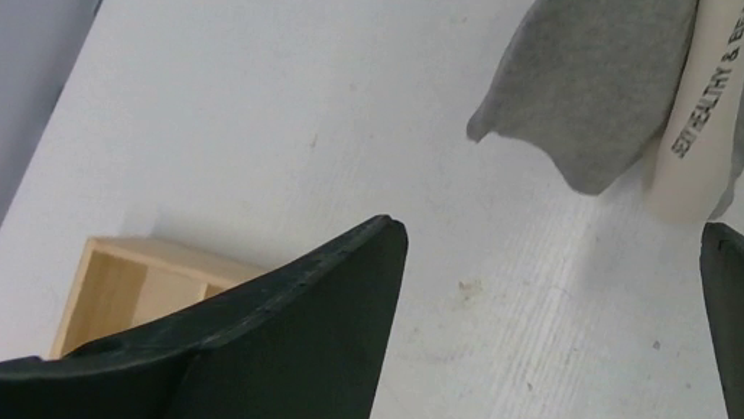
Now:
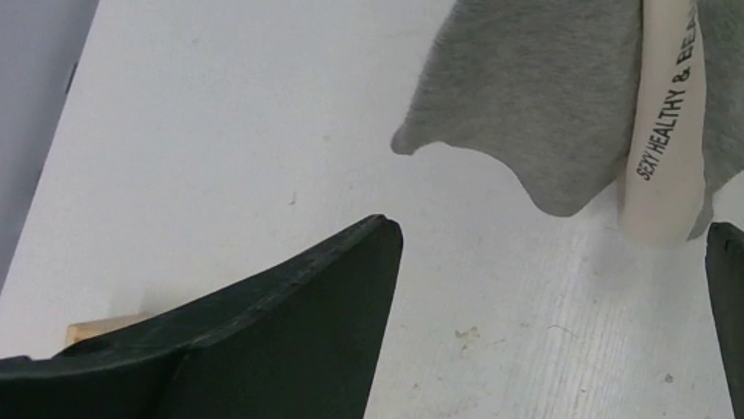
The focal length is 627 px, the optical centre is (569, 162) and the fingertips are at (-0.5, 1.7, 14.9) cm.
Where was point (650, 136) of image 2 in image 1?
[692, 113]
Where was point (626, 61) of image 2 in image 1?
[680, 39]
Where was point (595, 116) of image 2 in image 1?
[642, 94]
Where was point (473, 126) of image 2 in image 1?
[527, 113]
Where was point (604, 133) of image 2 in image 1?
[647, 111]
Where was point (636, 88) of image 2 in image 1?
[682, 68]
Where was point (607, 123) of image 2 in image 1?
[652, 101]
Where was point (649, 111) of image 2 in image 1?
[693, 89]
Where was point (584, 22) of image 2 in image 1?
[654, 1]
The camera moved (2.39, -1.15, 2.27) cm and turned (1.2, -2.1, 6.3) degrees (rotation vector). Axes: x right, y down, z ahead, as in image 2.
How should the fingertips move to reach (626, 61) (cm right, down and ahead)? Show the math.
Same point in image 1: (680, 39)
Lens distortion: small
With the camera's turn undone = (680, 39) rotated by (-1.2, 2.1, -6.3) degrees = (690, 39)
Shift in x = 690 - 626 = 64 px
Pixels from centre = 690 - 569 = 121 px
Depth = (focal length * move right - pixels from centre * move ahead) / shift = (627 * 2.39 - 121 * 2.27) / 64 = (1498.53 - 274.67) / 64 = 1223.86 / 64 = 19.1 cm
Right of the camera = (x - centre x) * depth / focal length = (626 - 569) * 19.1 / 627 = 1.7 cm
Down from the camera = (y - centre y) * depth / focal length = (61 - 162) * 19.1 / 627 = -3.1 cm
From the fingertips = (right, down, depth) - fingertips = (1.7, -3.1, 19.1) - (-0.5, 1.7, 14.9) = (2.2, -4.8, 4.2) cm
If I closed now, would that point be between the fingertips? no
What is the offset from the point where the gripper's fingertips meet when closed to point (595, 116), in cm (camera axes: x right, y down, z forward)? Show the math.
Same point in image 1: (642, 94)
Lens distortion: small
With the camera's turn undone = (642, 94) rotated by (-1.2, 2.1, -6.3) degrees = (658, 98)
Shift in x = 658 - 595 = 63 px
Pixels from centre = 658 - 569 = 89 px
Depth = (focal length * move right - pixels from centre * move ahead) / shift = (627 * 2.39 - 89 * 2.27) / 63 = (1498.53 - 202.03) / 63 = 1296.5 / 63 = 20.6 cm
Right of the camera = (x - centre x) * depth / focal length = (595 - 569) * 20.6 / 627 = 0.9 cm
Down from the camera = (y - centre y) * depth / focal length = (116 - 162) * 20.6 / 627 = -1.5 cm
From the fingertips = (right, down, depth) - fingertips = (0.9, -1.5, 20.6) - (-0.5, 1.7, 14.9) = (1.4, -3.2, 5.7) cm
If I closed now, would that point be between the fingertips? no
